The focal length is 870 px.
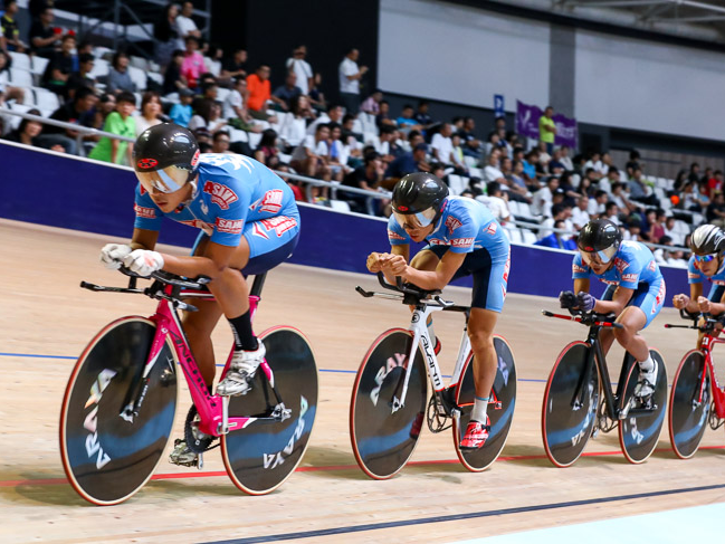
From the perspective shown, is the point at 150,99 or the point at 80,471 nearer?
the point at 80,471

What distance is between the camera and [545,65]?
1739 cm

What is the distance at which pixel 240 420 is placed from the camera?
117 inches

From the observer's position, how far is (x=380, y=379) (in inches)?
137

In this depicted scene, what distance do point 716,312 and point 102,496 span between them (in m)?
3.79

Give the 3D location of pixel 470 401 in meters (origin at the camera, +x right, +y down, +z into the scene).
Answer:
(0.49, 0.58, 3.90)

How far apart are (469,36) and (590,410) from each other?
42.8 feet

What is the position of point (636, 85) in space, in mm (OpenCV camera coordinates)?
(5898, -4021, 18612)

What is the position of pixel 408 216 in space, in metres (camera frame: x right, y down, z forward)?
(0.18, -0.22, 3.43)

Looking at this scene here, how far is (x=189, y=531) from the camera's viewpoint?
8.51ft

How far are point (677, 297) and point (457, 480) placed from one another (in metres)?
1.86

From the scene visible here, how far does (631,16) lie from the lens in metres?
18.3

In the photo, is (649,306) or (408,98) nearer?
(649,306)

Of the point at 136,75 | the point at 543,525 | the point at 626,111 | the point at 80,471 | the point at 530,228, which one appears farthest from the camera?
the point at 626,111

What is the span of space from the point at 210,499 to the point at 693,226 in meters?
14.3

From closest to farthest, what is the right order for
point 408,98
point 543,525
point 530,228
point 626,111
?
1. point 543,525
2. point 530,228
3. point 408,98
4. point 626,111

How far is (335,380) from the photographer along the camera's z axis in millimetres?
5125

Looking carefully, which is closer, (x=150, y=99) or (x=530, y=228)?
(x=150, y=99)

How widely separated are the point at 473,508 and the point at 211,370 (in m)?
1.15

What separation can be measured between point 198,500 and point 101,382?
60 centimetres

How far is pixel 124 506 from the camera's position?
106 inches

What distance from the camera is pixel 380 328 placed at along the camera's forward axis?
6.97 meters

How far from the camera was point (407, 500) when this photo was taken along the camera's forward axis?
10.8 feet
